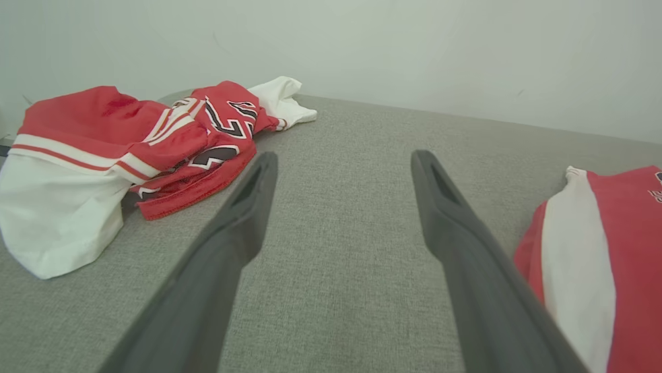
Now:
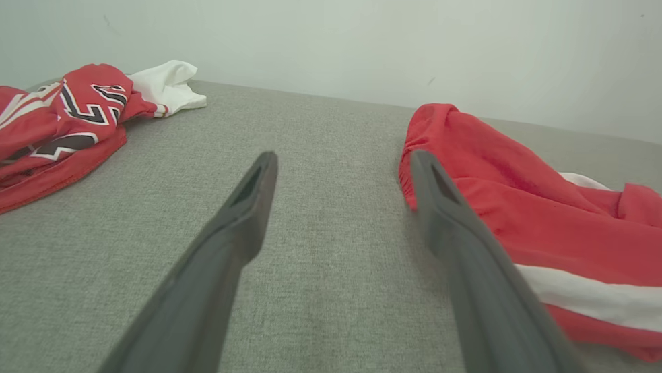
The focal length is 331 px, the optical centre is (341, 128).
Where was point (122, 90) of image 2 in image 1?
[252, 106]
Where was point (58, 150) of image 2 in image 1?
[210, 160]
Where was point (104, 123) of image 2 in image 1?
[243, 136]
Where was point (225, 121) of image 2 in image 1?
[336, 135]
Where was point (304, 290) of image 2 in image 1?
[444, 307]
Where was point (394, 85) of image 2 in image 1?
[484, 97]
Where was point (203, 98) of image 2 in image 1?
[314, 113]
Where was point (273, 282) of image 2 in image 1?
[413, 297]
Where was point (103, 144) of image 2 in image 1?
[241, 155]
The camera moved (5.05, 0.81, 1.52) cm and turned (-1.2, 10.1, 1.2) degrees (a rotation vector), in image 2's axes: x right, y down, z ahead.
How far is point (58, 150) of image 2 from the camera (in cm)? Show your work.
Match in image 1: (210, 160)
Lens distortion: too large to triangulate
Depth ≈ 22.9 cm
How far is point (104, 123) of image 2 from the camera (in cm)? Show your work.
Match in image 1: (243, 136)
Lens distortion: small
Without the rotation = (243, 136) rotated by (1.2, -10.1, -1.2) degrees = (175, 132)
Parallax in x = 175 − 104 = 71 px
Pixels from centre = 175 − 341 = -166 px
Depth = (focal length × move right − pixels from centre × move ahead) ÷ parallax = (331 × 5.05 − (-166) × 1.52) ÷ 71 = (1671.55 − (-252.32)) ÷ 71 = 1923.87 ÷ 71 = 27.1 cm
